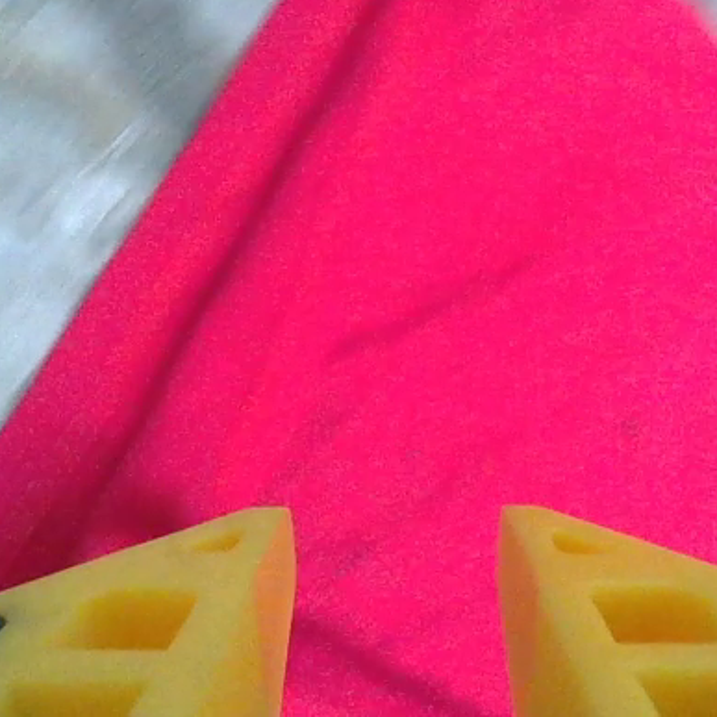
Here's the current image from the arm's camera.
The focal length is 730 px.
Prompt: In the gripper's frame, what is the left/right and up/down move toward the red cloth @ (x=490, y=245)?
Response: 0.032m to the right and 0.027m down

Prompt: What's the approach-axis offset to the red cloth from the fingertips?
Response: 0.160m

